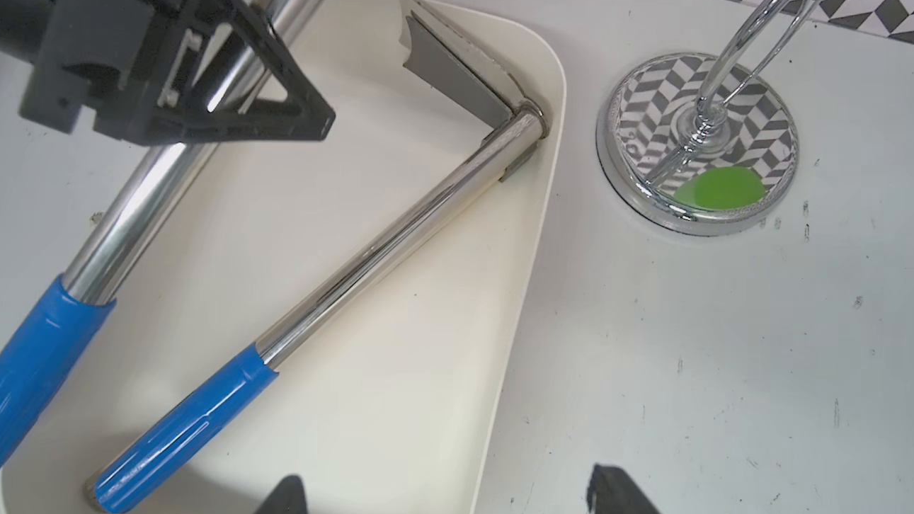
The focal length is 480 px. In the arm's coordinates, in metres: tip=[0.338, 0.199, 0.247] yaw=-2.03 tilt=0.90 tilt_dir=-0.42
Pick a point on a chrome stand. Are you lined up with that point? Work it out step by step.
Chrome stand: at (694, 120)
Where the gripper would land if it went straight down: (429, 465)
Error right in the image ~ 0.211 m
Error up in the image ~ 0.230 m
Image right, in the arm's axes = (cos(yaw), sin(yaw)) = (cos(-2.03), sin(-2.03)) = (-0.443, -0.896)
Image up, in the arm's axes = (-sin(yaw), cos(yaw)) = (0.896, -0.443)
Move = error right * image right + error up * image up = 0.211 * (-0.443, -0.896) + 0.230 * (0.896, -0.443) = (0.113, -0.291) m
Target = tip + move = (0.338, 0.199) + (0.113, -0.291) = (0.451, -0.092) m
Distance to move = sqrt(0.113**2 + (-0.291)**2) = 0.312 m
Lined up (within 0.02 m)? 0.312 >= 0.02, so no
